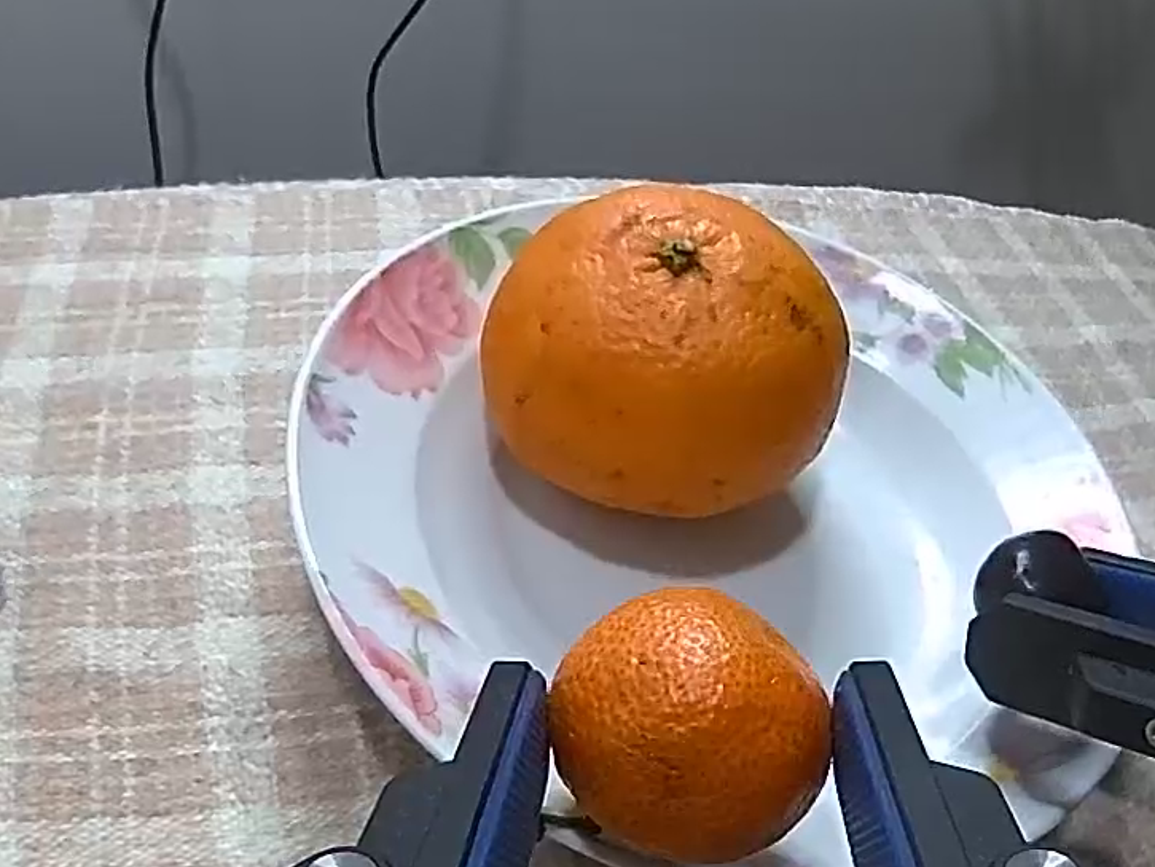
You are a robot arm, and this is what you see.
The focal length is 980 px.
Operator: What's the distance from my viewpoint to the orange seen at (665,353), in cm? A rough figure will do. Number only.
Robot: 17
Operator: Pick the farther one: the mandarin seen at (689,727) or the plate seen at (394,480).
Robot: plate
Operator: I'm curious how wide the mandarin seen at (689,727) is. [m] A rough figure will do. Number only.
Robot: 0.04
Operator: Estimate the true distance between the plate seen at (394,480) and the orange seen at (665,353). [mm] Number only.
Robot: 55
